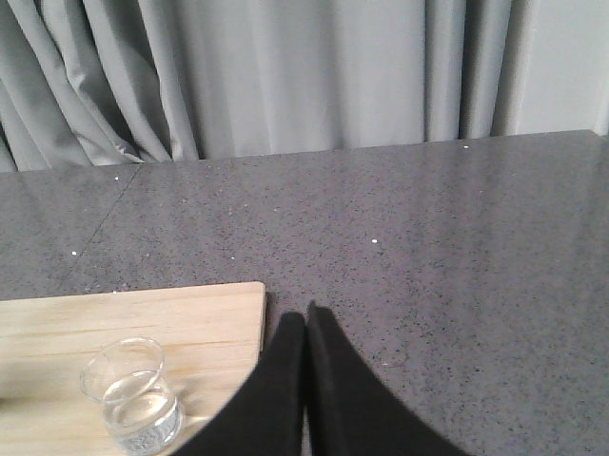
(1) Of the two, the surface at (497, 327) and the surface at (243, 147), which one is farther back? Answer in a sentence.
Solution: The surface at (243, 147) is farther.
(2) I'm trying to figure out if the surface at (198, 192) or the surface at (527, 347) is closer to the camera. Which? Tell me briefly.
Solution: Closer: the surface at (527, 347)
(3) Can you measure the surface at (198, 192) to the surface at (497, 327) in metres? Tell me briefly.
Solution: Roughly 0.406 m in a straight line.
